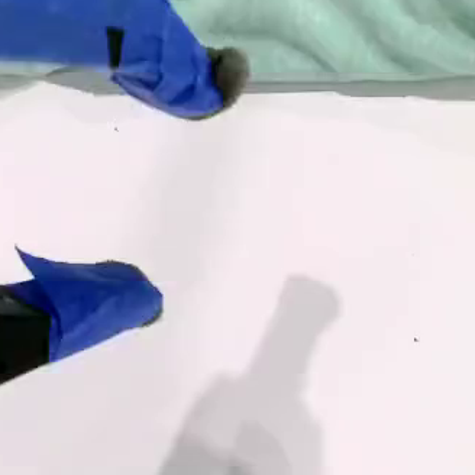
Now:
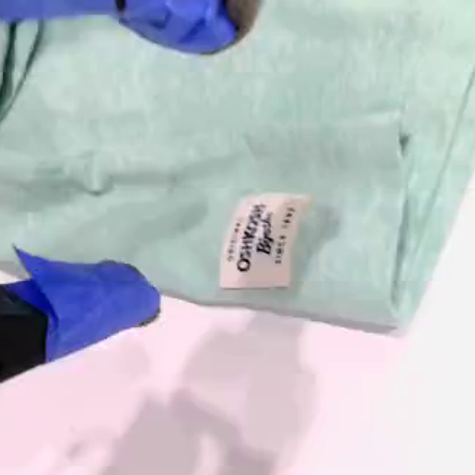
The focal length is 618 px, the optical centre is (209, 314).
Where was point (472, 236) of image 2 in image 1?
out of view
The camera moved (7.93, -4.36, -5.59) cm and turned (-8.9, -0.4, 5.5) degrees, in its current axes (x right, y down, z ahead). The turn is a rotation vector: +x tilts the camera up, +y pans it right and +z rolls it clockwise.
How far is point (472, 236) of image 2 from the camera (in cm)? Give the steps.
In image 1: out of view, so can't triangulate
Estimated depth ≈ 12.6 cm
